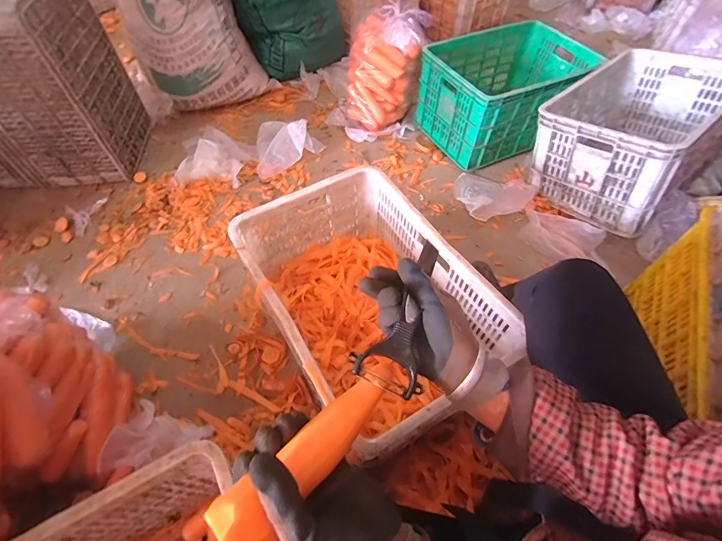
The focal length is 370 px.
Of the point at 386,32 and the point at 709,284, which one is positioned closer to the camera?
the point at 709,284

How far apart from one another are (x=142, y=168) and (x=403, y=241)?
0.934 metres

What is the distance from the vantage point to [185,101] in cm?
131.6

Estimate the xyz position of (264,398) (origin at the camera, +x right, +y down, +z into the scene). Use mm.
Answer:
(-210, 279, 813)

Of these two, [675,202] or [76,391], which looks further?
[675,202]

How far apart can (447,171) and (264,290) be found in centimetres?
80.3

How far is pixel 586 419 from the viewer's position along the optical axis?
0.341 m

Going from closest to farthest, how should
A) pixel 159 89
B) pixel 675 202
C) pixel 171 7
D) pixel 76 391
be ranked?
pixel 76 391 < pixel 675 202 < pixel 171 7 < pixel 159 89

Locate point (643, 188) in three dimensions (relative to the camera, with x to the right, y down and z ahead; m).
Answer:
(0.690, -0.199, 0.909)

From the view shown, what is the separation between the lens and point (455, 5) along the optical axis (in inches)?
59.94

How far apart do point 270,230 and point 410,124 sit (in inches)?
31.44

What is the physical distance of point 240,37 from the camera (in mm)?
1337

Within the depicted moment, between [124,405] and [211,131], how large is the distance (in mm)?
836

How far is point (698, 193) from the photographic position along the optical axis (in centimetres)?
107.4

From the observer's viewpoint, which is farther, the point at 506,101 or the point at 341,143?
the point at 341,143

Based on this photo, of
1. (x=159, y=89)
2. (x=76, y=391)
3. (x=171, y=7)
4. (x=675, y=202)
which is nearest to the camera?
(x=76, y=391)

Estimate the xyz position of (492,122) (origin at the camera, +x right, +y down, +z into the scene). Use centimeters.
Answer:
(38.3, -42.9, 108.1)

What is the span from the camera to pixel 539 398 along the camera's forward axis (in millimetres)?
341

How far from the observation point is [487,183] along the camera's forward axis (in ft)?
3.903

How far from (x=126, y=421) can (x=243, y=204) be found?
0.649 meters

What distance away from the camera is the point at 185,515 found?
26.16 inches

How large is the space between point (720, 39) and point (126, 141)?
183.6cm

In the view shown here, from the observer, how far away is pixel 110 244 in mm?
1049
